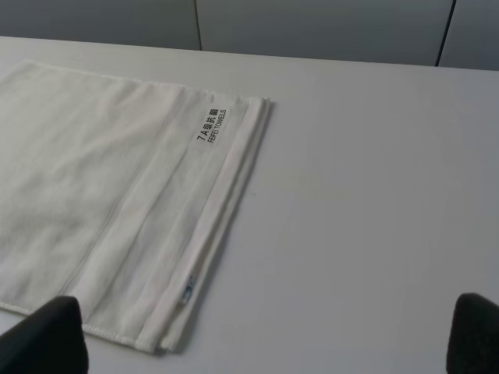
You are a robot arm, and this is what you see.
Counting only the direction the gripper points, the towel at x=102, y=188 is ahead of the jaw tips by 36.5 cm.
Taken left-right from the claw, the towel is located 15.8 cm left.
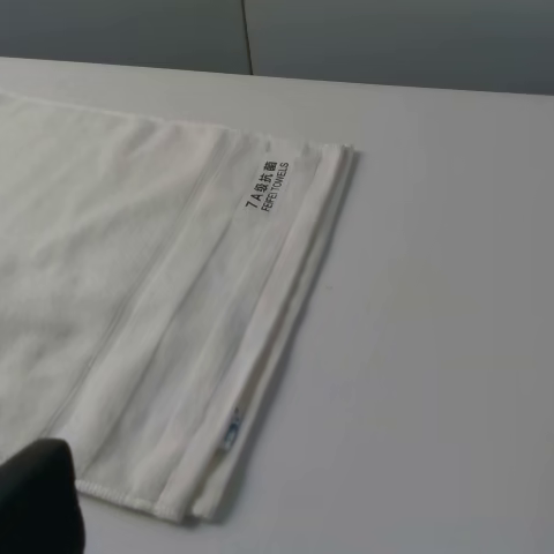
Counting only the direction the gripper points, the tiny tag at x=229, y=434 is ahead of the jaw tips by 24.9 cm.
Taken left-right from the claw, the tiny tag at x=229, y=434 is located 5.8 cm left.
